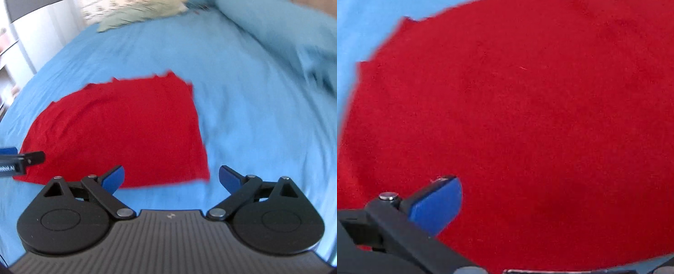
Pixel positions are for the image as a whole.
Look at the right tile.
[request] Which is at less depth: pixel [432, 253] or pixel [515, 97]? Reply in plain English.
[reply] Closer: pixel [432, 253]
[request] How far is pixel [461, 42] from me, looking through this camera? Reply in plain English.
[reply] Close to 312 mm.
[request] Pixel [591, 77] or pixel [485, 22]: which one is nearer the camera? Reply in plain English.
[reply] Should be pixel [591, 77].
